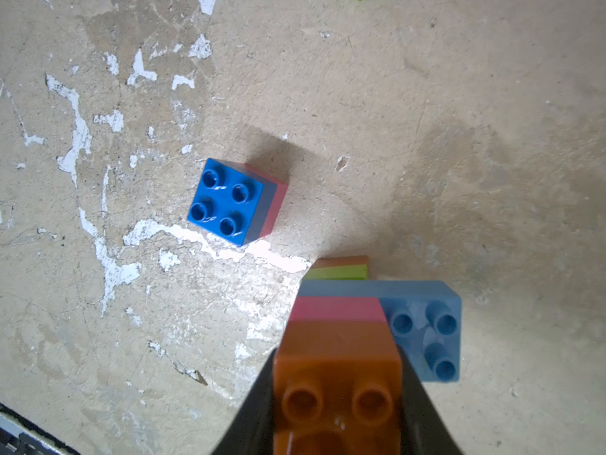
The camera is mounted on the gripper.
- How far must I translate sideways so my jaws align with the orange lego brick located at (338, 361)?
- Right 0.1 cm
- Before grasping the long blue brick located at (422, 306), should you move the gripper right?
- Yes
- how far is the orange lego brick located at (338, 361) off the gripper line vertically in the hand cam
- Up 2.4 cm
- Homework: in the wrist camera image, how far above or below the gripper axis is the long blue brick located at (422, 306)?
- Up 0.6 cm
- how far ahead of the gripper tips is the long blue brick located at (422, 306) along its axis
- 1.8 cm
